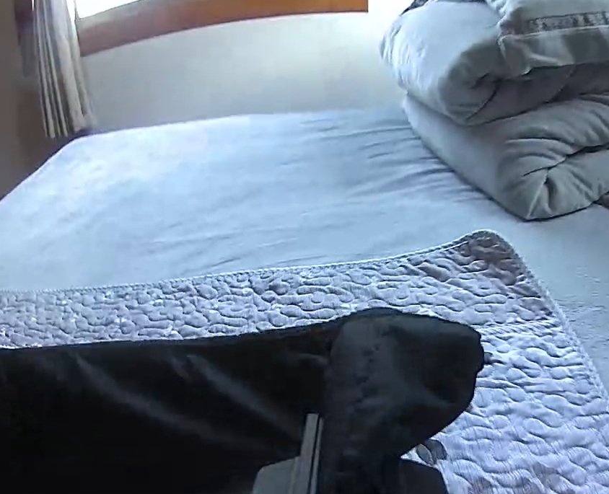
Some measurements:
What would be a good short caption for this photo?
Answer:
A dark garment lies on a quilted mat on a bed beside folded bedding.
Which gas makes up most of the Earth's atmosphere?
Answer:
Nitrogen
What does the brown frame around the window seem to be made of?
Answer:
Wood
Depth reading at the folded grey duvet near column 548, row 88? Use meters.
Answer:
0.66 metres.
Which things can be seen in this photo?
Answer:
There is a bed, a quilted mat, a piece of black fabric, folded grey bedding, a curtain, part of a window and part of a gripper.
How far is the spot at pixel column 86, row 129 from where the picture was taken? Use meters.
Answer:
1.86 metres.
